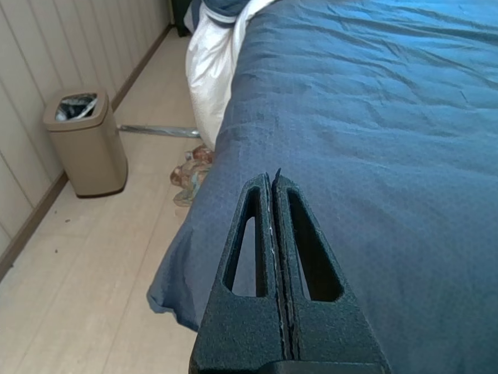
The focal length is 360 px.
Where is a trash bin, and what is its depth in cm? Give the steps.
Pixel: (87, 142)
Endpoints: (70, 90), (100, 195)
Size in the image = √((100 - 70)² + (195 - 90)²) = 109 px
Actual size ≈ 32.6 cm
Depth = focal length × actual size / size in the image = 360 × 32.6 / 109 = 107.7 cm
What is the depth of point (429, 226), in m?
0.349
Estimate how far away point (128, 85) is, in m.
1.589
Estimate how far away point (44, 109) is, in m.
1.069
